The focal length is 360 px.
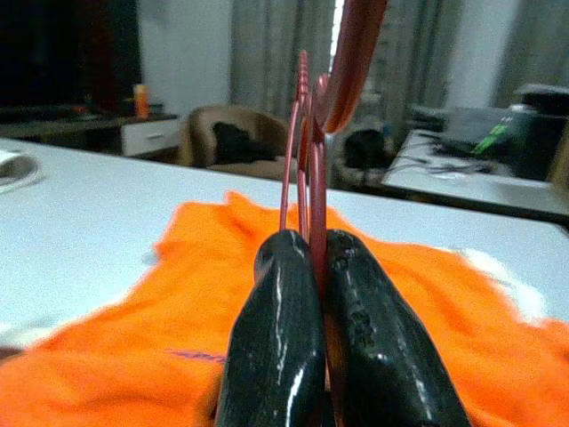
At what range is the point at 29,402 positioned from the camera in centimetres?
17.2

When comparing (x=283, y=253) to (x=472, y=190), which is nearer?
(x=283, y=253)

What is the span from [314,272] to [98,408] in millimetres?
155

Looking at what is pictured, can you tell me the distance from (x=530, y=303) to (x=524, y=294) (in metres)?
0.015

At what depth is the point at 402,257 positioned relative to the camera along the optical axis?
375mm

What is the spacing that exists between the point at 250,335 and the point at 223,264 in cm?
29.6

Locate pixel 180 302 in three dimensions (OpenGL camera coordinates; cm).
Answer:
(-8.1, -7.4, -28.1)

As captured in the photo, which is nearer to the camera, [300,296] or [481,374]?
[300,296]

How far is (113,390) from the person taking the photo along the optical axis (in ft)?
0.577

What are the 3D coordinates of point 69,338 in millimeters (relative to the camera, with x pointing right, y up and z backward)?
(-141, -87, -237)

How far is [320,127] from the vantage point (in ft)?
0.260

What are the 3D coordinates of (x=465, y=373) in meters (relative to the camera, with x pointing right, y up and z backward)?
(0.106, -0.096, -0.207)

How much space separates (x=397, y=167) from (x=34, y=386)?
0.954 m

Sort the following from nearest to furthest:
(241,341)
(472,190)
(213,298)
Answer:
1. (241,341)
2. (213,298)
3. (472,190)

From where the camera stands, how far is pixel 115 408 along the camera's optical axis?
0.562 feet

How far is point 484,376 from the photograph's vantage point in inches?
8.03

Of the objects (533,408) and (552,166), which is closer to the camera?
(533,408)

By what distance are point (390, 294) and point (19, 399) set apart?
0.196 metres

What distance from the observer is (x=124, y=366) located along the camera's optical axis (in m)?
0.183

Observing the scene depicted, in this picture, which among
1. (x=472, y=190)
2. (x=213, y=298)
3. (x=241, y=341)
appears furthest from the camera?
(x=472, y=190)

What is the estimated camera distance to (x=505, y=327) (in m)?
0.255

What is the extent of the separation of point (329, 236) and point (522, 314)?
11.86 inches

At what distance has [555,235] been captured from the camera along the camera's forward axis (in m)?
0.601
